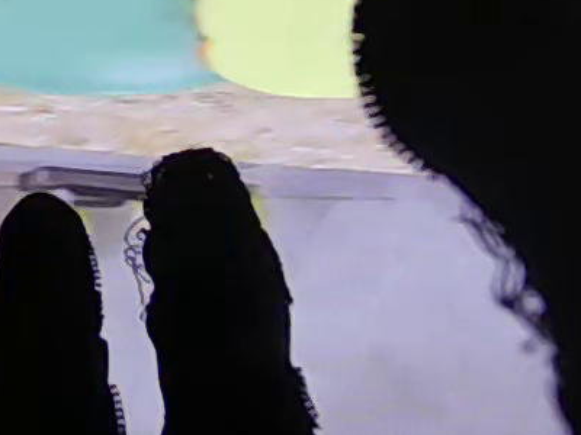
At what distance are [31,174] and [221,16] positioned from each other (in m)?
0.250

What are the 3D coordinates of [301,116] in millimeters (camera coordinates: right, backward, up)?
(5, -503, 63)

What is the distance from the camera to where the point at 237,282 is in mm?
111

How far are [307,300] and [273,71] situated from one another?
13.27 inches

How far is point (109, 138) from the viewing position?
1.611ft

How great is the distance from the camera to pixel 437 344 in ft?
2.338

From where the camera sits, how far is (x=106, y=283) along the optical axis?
52.1cm

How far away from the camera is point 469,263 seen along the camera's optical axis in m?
0.758

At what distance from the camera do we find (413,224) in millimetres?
726

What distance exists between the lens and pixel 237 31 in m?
0.296

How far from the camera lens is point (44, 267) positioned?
110mm

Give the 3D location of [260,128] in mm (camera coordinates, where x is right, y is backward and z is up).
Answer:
(-21, -519, 58)

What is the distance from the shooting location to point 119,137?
1.599 feet

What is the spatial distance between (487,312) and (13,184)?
1.453 feet

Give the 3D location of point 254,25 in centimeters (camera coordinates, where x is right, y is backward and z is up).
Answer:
(-1.3, -28.9, 7.0)

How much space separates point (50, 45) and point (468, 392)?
1.705 feet
